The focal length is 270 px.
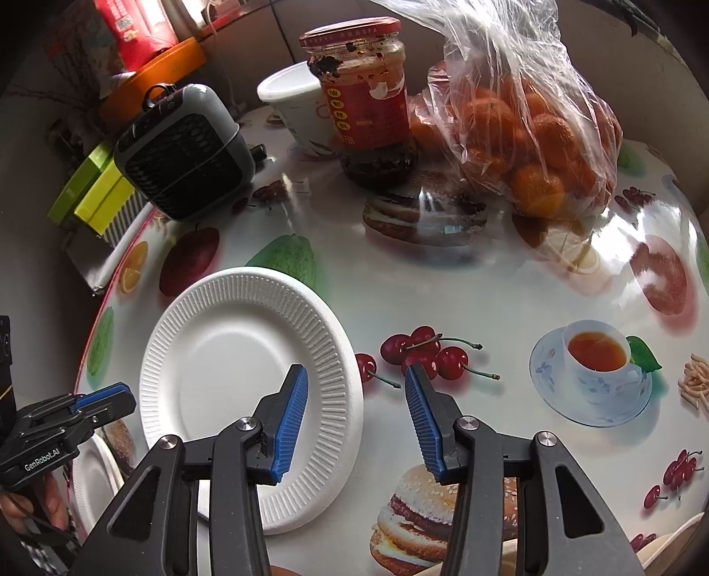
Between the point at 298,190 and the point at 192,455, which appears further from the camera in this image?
the point at 298,190

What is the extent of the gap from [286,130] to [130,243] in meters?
0.279

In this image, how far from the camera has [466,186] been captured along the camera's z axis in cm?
18.1

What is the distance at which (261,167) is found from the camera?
0.272 metres

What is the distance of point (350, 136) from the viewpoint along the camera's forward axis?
6.72 inches

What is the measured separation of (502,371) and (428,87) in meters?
0.245

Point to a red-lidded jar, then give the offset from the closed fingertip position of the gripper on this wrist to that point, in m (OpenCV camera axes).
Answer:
[363,93], offset (0.005, -0.166, 0.005)

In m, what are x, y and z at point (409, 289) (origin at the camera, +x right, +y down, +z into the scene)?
(0.034, -0.007, 0.167)

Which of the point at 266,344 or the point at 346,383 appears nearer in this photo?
the point at 346,383

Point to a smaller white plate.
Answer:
[95, 483]

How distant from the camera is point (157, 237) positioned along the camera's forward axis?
27.1 centimetres

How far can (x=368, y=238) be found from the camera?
7.50 inches

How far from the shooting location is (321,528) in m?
0.114

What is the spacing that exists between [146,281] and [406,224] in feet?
0.917

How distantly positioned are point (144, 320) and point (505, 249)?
0.325 m

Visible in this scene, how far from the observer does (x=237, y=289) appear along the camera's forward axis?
173mm

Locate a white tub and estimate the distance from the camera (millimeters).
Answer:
[297,102], 182 millimeters

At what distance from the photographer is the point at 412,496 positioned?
11.4cm

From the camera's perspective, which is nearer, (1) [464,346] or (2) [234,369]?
(1) [464,346]

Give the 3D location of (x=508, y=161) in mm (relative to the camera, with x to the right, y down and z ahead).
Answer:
(109, -98, 151)
